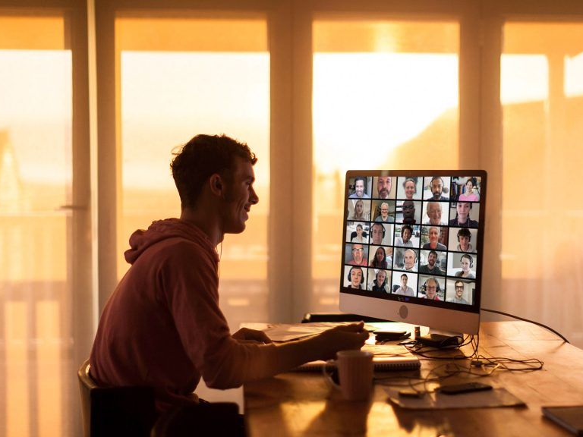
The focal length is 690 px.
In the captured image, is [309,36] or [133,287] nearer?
[133,287]

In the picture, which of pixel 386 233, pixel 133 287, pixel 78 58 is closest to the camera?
pixel 133 287

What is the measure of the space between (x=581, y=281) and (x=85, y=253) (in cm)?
261

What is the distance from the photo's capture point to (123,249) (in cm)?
362

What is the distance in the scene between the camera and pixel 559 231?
3.65 m

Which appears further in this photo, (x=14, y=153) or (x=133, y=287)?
(x=14, y=153)

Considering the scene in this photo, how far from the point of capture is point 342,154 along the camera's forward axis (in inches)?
142

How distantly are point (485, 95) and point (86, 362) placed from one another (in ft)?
8.52

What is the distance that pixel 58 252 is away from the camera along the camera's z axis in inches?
138

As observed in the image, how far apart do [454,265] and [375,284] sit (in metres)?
0.30

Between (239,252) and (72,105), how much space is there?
1.12 meters

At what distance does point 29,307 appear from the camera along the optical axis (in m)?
3.51

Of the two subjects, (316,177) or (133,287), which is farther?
(316,177)

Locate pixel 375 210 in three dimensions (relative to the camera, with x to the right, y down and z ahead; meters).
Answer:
(0.26, -0.02, 2.13)

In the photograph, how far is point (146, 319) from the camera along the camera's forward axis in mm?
1602

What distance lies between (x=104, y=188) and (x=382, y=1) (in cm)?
174

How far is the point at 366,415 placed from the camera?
140 centimetres

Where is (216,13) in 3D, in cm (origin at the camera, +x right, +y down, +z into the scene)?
(-39, -106, 358)

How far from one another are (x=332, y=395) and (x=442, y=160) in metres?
2.31

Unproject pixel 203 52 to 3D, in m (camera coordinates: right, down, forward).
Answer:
(-0.45, -0.86, 3.60)

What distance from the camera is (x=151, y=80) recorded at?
3594mm

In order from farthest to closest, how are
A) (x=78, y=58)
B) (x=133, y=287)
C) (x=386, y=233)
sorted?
(x=78, y=58), (x=386, y=233), (x=133, y=287)

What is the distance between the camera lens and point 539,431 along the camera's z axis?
129 cm
